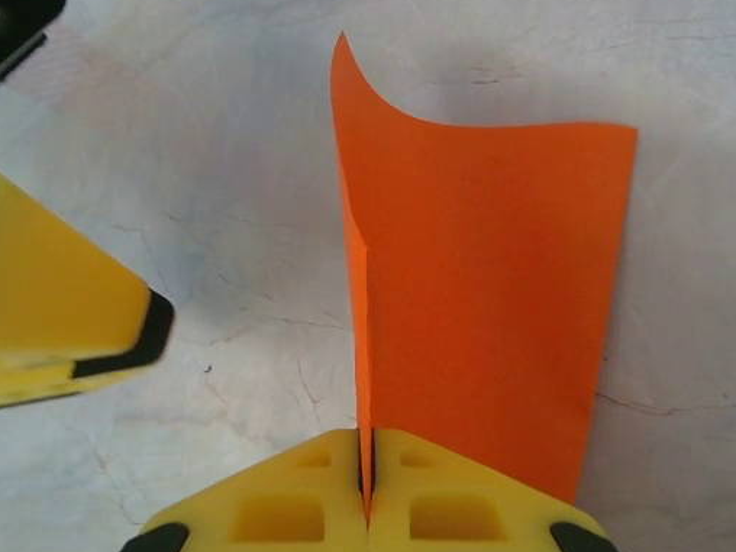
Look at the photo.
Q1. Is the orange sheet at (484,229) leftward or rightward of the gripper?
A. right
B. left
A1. A. right

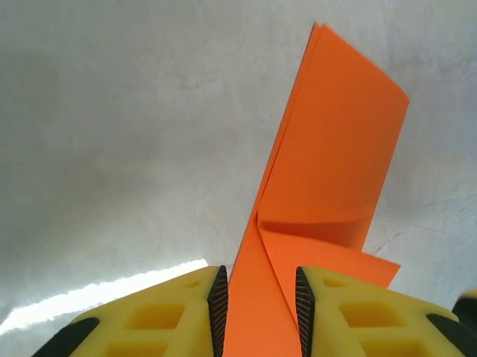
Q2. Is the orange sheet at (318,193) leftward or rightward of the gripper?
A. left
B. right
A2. B. right

